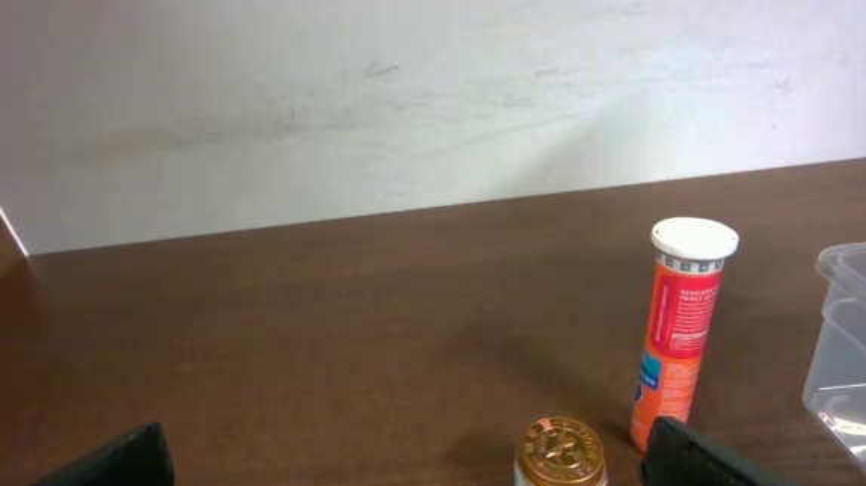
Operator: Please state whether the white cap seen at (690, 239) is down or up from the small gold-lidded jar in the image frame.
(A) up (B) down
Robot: A
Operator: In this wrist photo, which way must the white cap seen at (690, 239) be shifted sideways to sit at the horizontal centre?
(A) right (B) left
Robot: B
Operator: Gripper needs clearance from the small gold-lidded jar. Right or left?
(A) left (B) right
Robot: A
